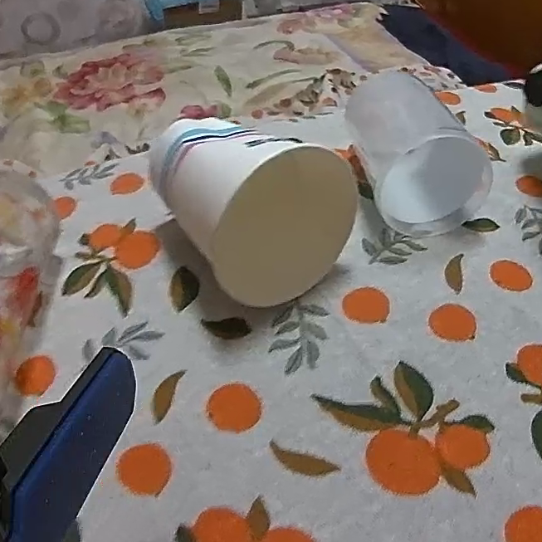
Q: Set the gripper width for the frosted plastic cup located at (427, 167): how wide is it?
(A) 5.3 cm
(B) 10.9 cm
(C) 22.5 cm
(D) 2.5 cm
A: (A)
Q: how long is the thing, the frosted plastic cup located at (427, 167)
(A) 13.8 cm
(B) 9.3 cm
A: (B)
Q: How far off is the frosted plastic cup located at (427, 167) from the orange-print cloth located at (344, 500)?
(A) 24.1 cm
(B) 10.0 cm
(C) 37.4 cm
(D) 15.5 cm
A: (D)
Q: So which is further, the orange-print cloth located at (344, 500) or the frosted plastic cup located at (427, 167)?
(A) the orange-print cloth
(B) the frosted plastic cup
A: (B)
